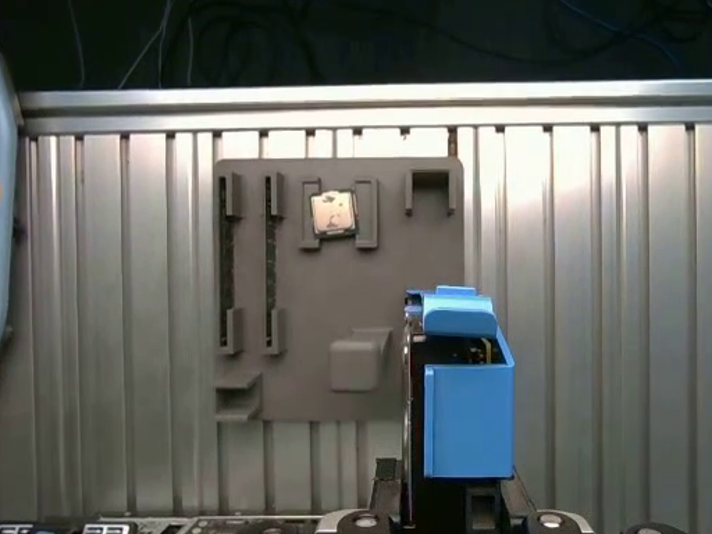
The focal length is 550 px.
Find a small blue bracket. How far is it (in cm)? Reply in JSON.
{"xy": [469, 397], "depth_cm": 12.0}
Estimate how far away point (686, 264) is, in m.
0.459
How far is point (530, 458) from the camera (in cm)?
46.1
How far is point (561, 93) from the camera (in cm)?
45.6
